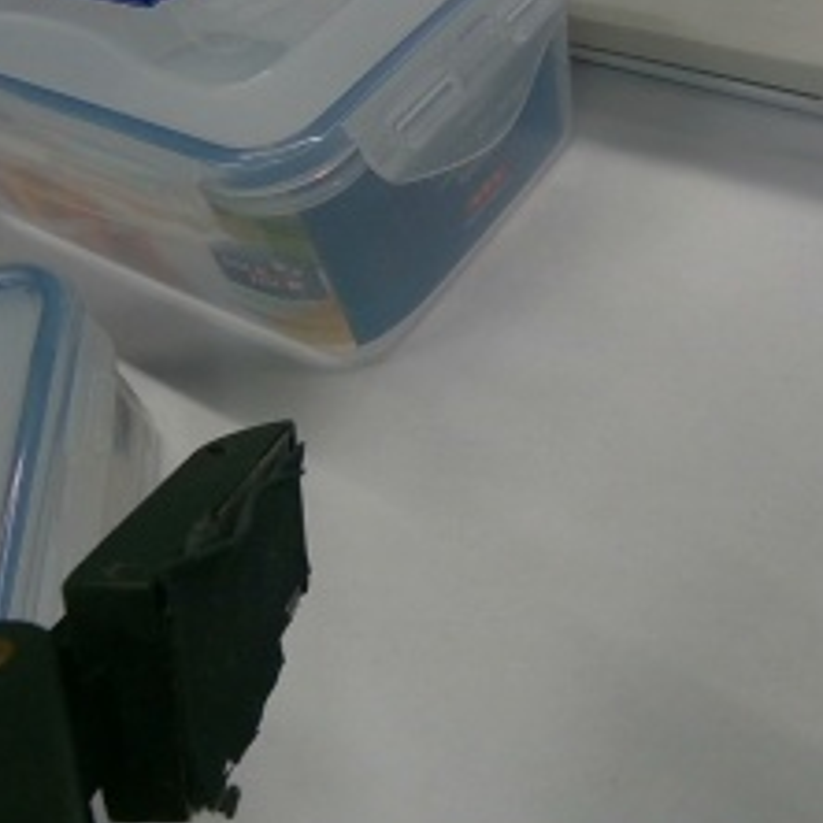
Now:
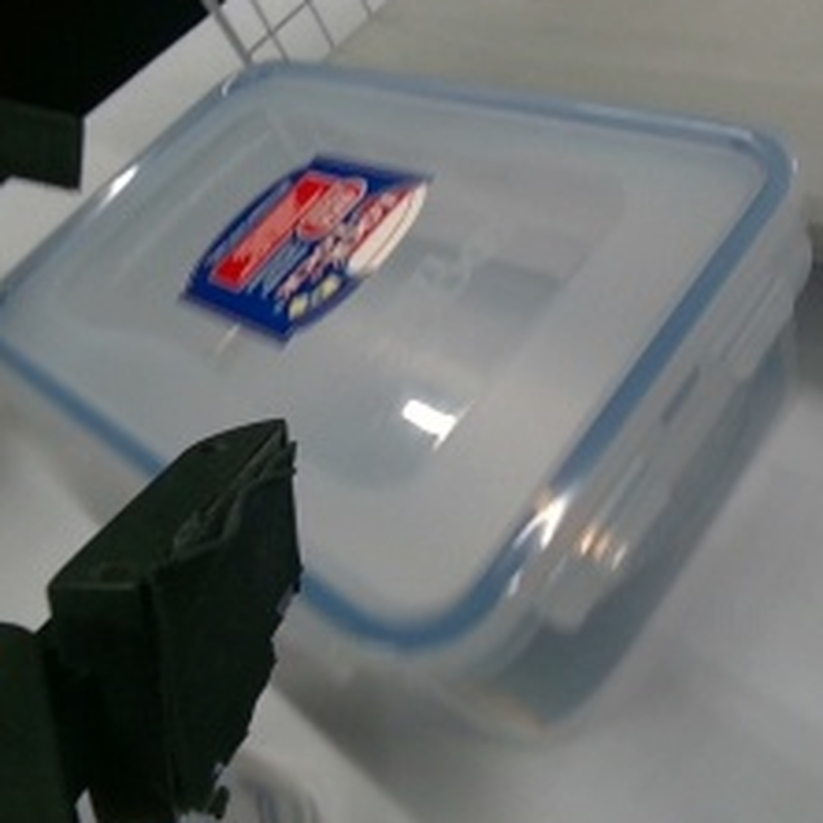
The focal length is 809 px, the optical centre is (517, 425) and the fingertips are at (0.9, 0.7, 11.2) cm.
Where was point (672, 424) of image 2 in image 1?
[465, 40]
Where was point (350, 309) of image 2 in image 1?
out of view
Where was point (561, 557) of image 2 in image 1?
[379, 126]
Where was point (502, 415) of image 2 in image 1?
[340, 32]
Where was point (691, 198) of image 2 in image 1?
out of view
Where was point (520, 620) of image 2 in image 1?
[349, 156]
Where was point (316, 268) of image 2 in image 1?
out of view
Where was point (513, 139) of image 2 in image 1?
out of view
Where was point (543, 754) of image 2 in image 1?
[352, 374]
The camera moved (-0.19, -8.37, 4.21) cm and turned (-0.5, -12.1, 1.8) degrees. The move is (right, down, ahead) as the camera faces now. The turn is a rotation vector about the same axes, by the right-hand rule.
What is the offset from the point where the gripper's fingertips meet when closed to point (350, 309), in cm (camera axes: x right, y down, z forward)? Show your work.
Same point in image 1: out of view, so can't triangulate
Depth by eye ≈ 16.2 cm
Right of the camera = (x - centre x) × depth / focal length = (350 - 517) × 16.2 / 809 = -3.3 cm
Down from the camera = (y - centre y) × depth / focal length = (309 - 425) × 16.2 / 809 = -2.3 cm
From the fingertips = (right, down, depth) - fingertips = (-3.3, -2.3, 16.2) - (0.9, 0.7, 11.2) = (-4.2, -3.0, 5.0) cm
Would the fingertips close on that exact spot? no
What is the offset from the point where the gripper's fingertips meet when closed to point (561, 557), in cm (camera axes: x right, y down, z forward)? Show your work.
Same point in image 1: (379, 126)
Lens distortion: small
Without the rotation = (379, 126) rotated by (0.5, 12.1, -1.8) degrees = (542, 124)
Parallax in y = 124 - 557 = -433 px
Pixels from centre = 124 - 425 = -301 px
Depth = (focal length × move down - pixels from centre × move ahead) / parallax = (809 × (-8.37) - (-301) × 4.21) / (-433) = (-6771.33 - (-1267.21)) / (-433) = -5504.12 / (-433) = 12.7 cm
Right of the camera = (x - centre x) × depth / focal length = (561 - 517) × 12.7 / 809 = 0.7 cm
Down from the camera = (y - centre y) × depth / focal length = (557 - 425) × 12.7 / 809 = 2.1 cm
From the fingertips = (right, down, depth) - fingertips = (0.7, 2.1, 12.7) - (0.9, 0.7, 11.2) = (-0.2, 1.4, 1.5) cm
Would the fingertips close on that exact spot? no
